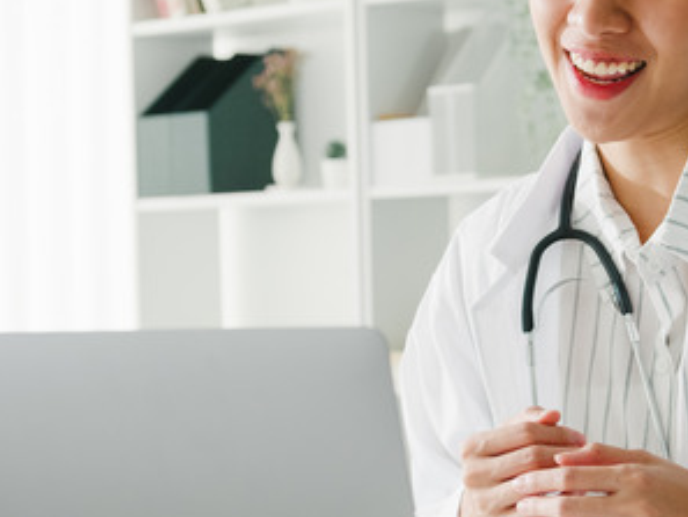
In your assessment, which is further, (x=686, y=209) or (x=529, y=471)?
(x=686, y=209)

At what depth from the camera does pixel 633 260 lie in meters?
1.56

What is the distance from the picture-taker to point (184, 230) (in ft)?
13.0

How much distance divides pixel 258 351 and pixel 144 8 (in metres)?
3.13

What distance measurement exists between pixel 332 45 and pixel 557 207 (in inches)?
87.9

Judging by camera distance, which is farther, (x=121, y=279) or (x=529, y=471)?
(x=121, y=279)

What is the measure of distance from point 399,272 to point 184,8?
0.81m

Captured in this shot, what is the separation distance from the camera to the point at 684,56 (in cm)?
152

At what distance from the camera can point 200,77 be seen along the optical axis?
3846mm

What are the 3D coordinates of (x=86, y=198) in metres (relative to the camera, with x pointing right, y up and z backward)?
(-0.64, 0.15, -4.16)

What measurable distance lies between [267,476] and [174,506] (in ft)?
0.20

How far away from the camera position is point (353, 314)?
3.72 meters

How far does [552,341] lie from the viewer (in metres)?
1.57

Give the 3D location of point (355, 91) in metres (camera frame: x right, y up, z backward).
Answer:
(0.02, 0.34, -3.42)

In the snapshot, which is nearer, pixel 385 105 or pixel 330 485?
pixel 330 485

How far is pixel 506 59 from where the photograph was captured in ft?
10.7

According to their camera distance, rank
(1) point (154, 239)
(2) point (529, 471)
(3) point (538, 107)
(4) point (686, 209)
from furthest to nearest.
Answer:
(1) point (154, 239), (3) point (538, 107), (4) point (686, 209), (2) point (529, 471)

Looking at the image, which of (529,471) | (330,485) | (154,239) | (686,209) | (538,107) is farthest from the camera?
(154,239)

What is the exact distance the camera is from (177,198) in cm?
374

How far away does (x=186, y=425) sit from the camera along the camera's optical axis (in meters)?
0.83

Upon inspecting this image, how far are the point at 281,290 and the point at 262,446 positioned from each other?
316 centimetres

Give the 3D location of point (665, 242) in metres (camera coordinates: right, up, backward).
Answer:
(0.30, 0.01, -1.51)

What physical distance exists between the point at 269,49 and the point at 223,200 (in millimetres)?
443
